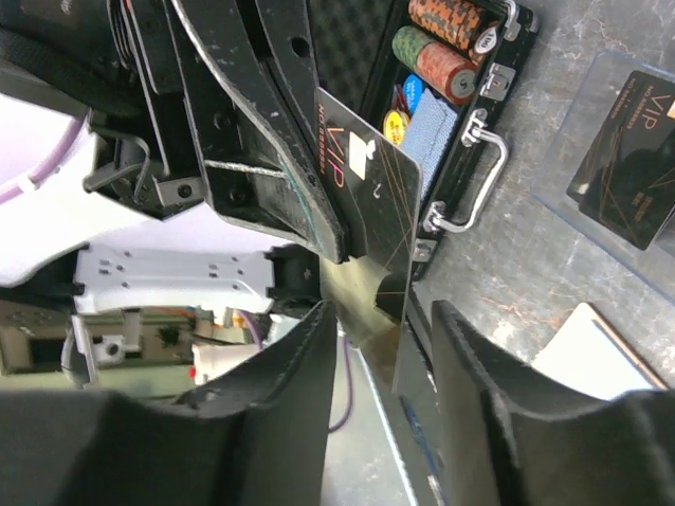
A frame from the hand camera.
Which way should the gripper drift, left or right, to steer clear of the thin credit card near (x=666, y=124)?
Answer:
left
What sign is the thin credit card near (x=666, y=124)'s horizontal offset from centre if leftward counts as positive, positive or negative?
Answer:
negative
